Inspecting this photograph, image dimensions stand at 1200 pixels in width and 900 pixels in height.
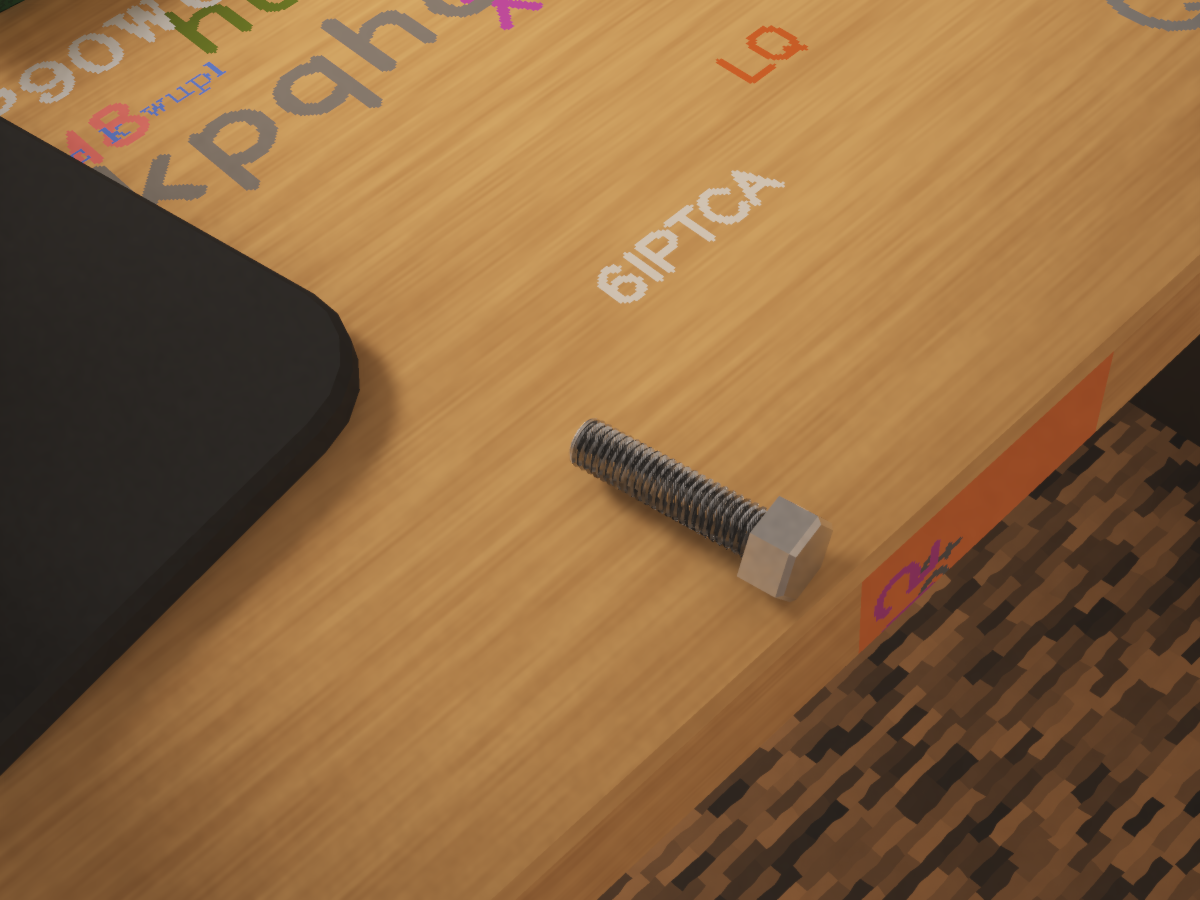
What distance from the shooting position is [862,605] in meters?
0.29

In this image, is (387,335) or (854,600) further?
(387,335)

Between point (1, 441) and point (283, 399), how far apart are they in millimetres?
55

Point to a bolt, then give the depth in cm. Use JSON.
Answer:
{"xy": [710, 510], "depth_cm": 28.2}

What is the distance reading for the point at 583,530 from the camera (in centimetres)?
29.6

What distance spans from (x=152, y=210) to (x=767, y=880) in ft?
3.15

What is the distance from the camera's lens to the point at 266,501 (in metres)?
0.30

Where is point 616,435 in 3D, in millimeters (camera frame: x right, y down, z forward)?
(3, -3, 293)

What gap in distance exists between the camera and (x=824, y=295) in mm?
323

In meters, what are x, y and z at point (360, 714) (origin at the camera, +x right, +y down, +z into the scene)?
(-0.041, 0.045, 0.278)

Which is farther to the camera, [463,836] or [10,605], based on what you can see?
[10,605]

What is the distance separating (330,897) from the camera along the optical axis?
259 mm

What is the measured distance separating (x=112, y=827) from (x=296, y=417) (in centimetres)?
8.1

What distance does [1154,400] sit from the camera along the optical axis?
1.40 meters

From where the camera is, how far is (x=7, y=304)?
332mm

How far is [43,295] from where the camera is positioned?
33.2cm

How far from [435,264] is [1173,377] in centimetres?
114.1

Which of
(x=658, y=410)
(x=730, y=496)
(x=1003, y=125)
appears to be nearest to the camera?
(x=730, y=496)
